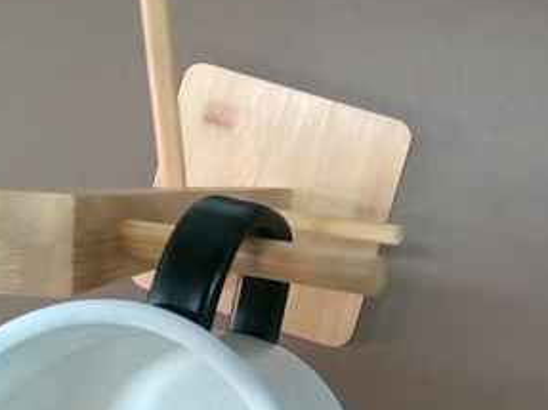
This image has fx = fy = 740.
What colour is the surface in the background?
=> The background surface is a brownish grey.
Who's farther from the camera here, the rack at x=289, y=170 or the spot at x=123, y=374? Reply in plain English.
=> The rack at x=289, y=170, by depth.
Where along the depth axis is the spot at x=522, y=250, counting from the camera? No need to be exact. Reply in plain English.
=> That's 48 centimeters.
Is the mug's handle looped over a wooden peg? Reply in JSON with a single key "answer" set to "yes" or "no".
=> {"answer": "yes"}
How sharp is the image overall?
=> Slightly blurry and soft
